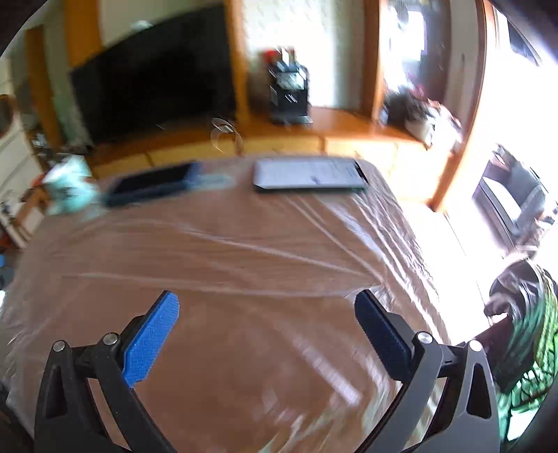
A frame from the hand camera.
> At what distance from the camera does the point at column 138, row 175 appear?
12 in, roughly.
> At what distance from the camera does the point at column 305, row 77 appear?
36 in, roughly.
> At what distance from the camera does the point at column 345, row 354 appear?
5 in, roughly.
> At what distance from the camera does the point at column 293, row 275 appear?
7 in, roughly.
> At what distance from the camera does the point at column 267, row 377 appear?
5 in, roughly.
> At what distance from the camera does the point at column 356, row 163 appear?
11 in, roughly.
